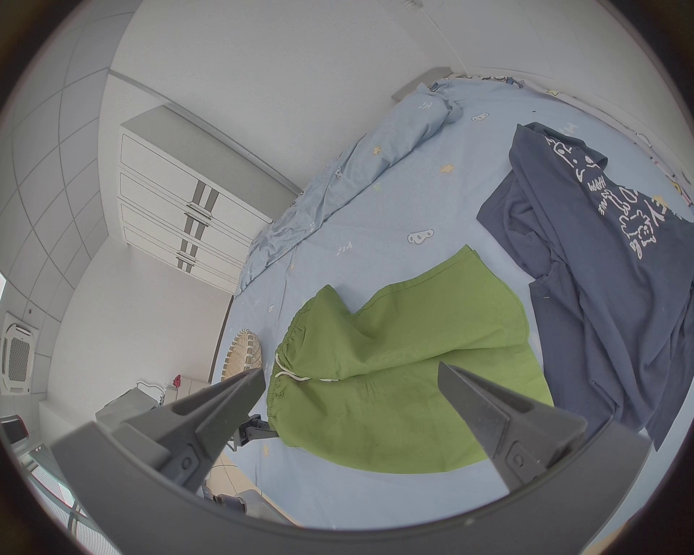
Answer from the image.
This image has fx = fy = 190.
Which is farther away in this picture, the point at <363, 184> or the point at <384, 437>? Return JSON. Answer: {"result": "point at <363, 184>"}
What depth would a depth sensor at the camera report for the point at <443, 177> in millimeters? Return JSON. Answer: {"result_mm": 360}
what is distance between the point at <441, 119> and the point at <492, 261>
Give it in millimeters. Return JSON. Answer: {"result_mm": 479}
